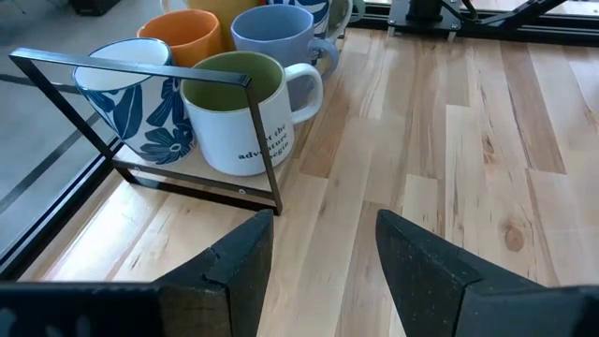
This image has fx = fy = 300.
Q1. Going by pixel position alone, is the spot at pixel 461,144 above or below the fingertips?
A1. Above.

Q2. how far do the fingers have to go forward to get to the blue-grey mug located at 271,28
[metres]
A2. 0.289 m.

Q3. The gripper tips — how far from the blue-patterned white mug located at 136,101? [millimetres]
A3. 223 mm.

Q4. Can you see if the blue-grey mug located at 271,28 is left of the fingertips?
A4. Yes.

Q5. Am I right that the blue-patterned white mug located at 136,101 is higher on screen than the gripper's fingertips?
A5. Yes.

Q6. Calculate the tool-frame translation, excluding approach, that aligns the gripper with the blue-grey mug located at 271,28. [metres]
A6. 0.046 m to the left, then 0.092 m up.

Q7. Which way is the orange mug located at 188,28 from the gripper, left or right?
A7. Left.

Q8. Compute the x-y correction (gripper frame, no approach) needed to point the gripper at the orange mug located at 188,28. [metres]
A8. 0.144 m to the left, then 0.092 m up.

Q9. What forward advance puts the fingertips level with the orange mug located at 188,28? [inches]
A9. 11.5 in.

